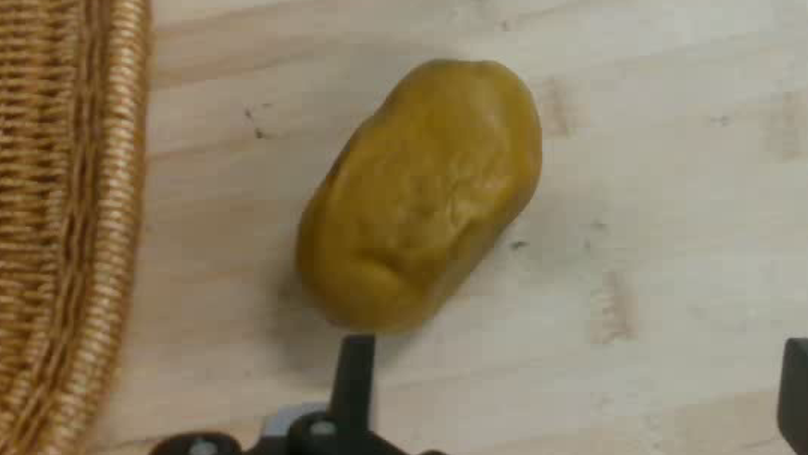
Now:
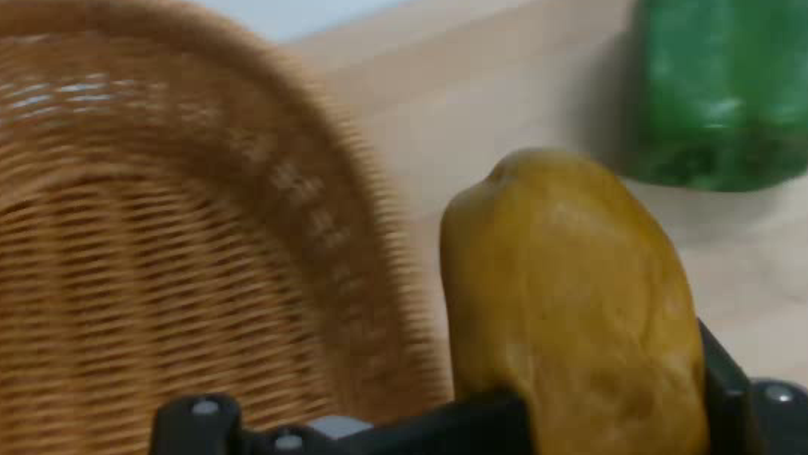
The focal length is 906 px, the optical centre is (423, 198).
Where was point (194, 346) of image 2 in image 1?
out of view
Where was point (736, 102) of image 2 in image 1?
out of view
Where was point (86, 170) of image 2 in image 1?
out of view
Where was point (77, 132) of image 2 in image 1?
out of view
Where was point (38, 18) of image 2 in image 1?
out of view
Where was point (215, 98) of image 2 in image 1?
out of view
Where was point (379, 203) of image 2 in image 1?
out of view
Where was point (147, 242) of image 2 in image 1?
out of view
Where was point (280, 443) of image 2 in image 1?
on the gripper
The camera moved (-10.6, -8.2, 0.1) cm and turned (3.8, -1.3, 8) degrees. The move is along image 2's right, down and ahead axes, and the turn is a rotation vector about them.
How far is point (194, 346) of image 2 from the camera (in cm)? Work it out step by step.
Same point in image 1: out of view, so can't triangulate
Depth ≈ 34.3 cm
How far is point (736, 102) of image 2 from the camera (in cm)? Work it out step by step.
Same point in image 1: out of view, so can't triangulate
Depth ≈ 29.5 cm
